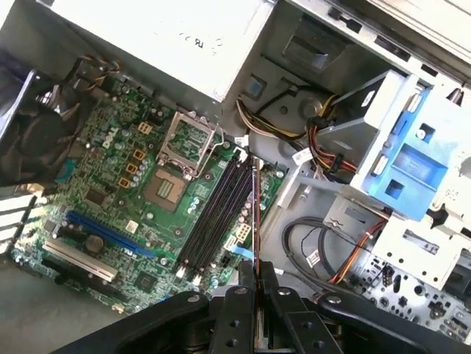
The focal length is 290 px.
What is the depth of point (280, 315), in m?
0.097
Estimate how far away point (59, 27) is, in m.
0.221
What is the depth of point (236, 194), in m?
0.339
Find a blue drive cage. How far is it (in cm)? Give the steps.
Position in the image: (425, 136)
Edge pixels: (389, 206), (448, 100)
Size in pixels = √((448 - 389)² + (206 - 100)²) = 121 px
Real size ≈ 8.1 cm
Depth = focal length · real size / size in pixels = 290 · 8.1 / 121 = 19.4 cm
